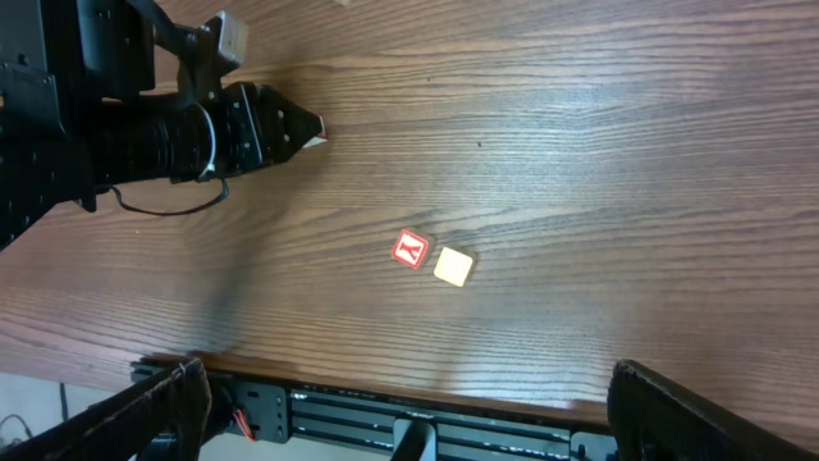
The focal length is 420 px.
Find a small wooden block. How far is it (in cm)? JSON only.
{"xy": [453, 268], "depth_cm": 39.2}
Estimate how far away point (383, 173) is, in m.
0.44
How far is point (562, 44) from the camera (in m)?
0.38
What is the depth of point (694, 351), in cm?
36.0
